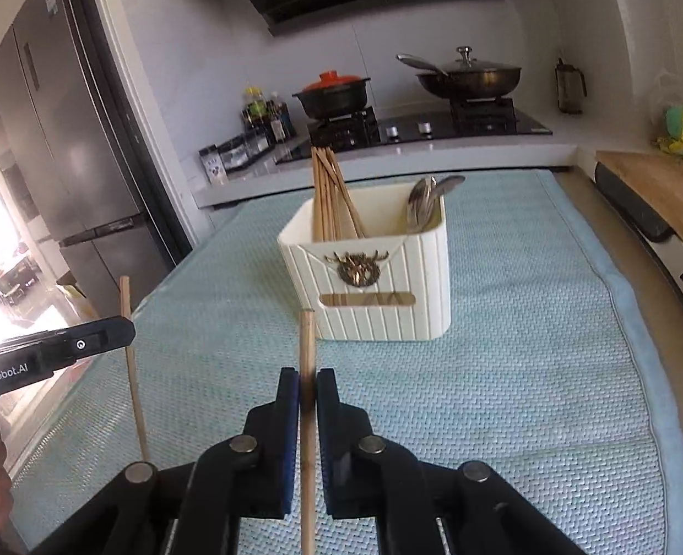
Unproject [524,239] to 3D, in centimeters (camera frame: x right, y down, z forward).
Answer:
(27.0, -5.6, 44.4)

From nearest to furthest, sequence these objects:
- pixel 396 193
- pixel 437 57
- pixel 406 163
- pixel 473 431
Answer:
pixel 473 431 → pixel 396 193 → pixel 406 163 → pixel 437 57

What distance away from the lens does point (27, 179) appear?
3.331ft

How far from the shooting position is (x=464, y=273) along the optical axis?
41.7 centimetres

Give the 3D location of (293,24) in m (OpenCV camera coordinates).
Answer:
(-0.144, -0.911, 0.959)

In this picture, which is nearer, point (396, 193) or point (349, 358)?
point (349, 358)

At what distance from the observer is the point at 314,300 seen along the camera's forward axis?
341mm

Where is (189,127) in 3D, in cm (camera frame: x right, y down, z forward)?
(-45.4, -46.6, 88.9)

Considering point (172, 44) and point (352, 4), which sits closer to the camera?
point (172, 44)

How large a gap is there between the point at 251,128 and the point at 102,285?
0.976 metres

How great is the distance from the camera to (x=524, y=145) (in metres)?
0.618

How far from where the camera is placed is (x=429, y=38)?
0.962 metres

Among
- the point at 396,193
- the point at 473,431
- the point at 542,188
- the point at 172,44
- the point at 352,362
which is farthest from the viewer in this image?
the point at 172,44

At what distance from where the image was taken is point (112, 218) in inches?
38.93

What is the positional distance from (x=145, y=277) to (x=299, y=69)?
99.8 cm

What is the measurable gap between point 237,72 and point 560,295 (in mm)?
1320

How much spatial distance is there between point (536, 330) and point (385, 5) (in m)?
1.119

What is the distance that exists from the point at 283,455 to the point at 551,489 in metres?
0.232

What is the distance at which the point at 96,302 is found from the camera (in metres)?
1.399

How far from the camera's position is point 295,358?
36.5cm

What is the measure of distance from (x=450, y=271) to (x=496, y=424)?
0.226m

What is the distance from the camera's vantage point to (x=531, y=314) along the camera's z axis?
12.88 inches
